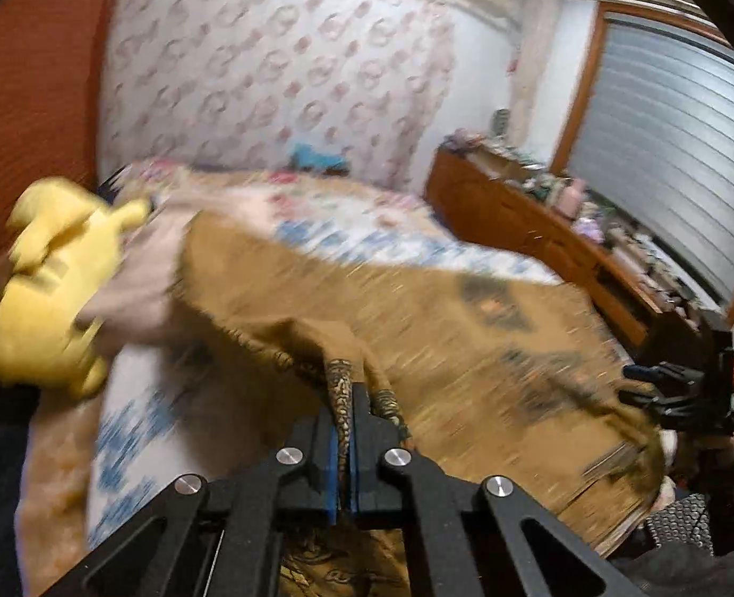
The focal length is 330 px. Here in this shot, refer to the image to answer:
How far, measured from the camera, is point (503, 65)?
1.839 metres

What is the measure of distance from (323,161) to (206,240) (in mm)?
1808

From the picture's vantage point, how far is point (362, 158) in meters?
2.040

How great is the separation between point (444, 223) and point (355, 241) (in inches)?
45.09

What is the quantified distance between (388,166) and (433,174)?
1.164ft

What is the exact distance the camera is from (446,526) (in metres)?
0.052

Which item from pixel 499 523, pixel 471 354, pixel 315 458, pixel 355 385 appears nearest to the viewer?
pixel 499 523

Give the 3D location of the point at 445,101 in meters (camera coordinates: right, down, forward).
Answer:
(0.570, -1.377, 1.962)

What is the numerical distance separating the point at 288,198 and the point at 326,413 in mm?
1166

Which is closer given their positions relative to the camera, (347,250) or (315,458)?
(315,458)

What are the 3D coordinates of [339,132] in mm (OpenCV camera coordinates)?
(-158, -1055, 1895)

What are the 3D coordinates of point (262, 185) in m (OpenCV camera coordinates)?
(-0.402, -0.445, 1.186)

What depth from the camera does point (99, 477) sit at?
0.386 ft

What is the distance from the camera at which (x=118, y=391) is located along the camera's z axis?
0.540 feet

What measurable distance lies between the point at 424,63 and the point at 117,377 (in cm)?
229.8

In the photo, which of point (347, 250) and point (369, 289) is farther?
point (347, 250)

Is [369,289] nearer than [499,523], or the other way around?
[499,523]

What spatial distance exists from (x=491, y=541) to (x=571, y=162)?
2.261 m

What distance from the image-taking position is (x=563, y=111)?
1586 millimetres

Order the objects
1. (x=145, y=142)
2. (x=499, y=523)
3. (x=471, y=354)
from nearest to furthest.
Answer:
(x=499, y=523), (x=471, y=354), (x=145, y=142)

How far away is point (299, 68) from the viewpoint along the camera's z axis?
1.571 m

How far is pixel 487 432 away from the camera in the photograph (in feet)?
0.711

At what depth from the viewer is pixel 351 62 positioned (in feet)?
5.355
